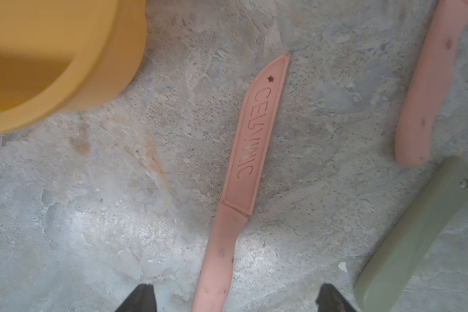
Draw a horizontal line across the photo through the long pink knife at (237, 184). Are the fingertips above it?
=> no
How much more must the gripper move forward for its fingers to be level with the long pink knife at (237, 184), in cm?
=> 6.0 cm
